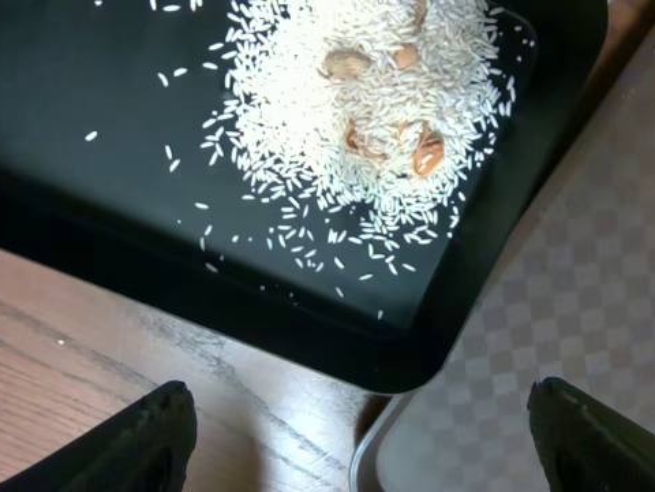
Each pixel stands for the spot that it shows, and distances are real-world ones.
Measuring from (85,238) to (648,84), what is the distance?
0.27 m

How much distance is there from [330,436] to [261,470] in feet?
0.15

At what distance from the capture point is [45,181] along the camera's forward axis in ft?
0.71

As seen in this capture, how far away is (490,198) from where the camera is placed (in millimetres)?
201

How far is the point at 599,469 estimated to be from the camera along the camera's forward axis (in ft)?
0.21

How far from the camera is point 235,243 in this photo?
21.9 centimetres

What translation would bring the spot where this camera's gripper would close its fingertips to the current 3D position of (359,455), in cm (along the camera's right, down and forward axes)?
(1.1, 7.6, 13.6)

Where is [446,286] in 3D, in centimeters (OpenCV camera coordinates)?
(5.7, 1.9, 20.8)

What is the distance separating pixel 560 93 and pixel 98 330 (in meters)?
0.25

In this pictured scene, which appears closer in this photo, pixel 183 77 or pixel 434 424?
pixel 183 77

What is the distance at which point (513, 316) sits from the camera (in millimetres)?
221

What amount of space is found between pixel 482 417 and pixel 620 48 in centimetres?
19.5

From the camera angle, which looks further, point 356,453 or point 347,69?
point 356,453

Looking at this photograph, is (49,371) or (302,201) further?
(49,371)

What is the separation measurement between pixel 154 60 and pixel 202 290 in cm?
10.5

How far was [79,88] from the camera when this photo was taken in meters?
0.21

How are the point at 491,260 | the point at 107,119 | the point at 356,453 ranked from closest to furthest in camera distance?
the point at 491,260 → the point at 107,119 → the point at 356,453

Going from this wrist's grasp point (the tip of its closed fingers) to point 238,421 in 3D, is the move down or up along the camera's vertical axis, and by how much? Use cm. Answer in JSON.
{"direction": "down", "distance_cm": 6.1}

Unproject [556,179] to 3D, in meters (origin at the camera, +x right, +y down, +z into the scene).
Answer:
(0.110, -0.032, 0.206)

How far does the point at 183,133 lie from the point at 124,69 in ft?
0.12

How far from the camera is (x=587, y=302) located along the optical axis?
21.7 cm

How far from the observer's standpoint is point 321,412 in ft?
0.79

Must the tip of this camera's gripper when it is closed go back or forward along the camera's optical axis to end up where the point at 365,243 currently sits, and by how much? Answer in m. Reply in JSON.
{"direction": "forward", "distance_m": 0.121}

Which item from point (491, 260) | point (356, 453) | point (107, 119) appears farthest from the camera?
point (356, 453)

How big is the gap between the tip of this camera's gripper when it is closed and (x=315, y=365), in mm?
95

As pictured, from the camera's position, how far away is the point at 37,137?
213mm

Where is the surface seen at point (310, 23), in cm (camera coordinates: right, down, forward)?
(-0.7, -9.7, 19.5)
